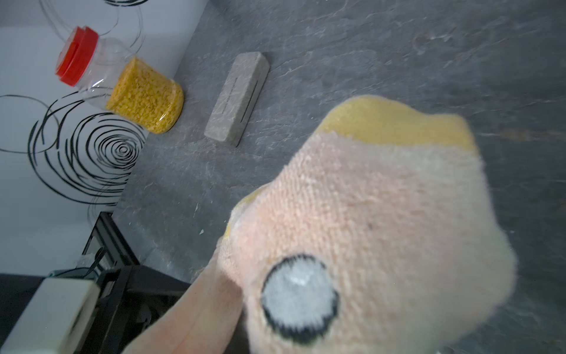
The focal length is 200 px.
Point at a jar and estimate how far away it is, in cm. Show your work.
Location: (118, 84)
Opposite edges: (106, 110), (134, 55)
Size in the image = sqrt((134 - 106)^2 + (110 - 55)^2) = 62 px
Real size ≈ 12.3 cm
Depth = focal length * real size / size in the image = 200 * 12.3 / 62 = 39.7 cm
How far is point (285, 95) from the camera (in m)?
0.329
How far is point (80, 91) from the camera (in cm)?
38.8
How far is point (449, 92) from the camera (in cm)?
20.8
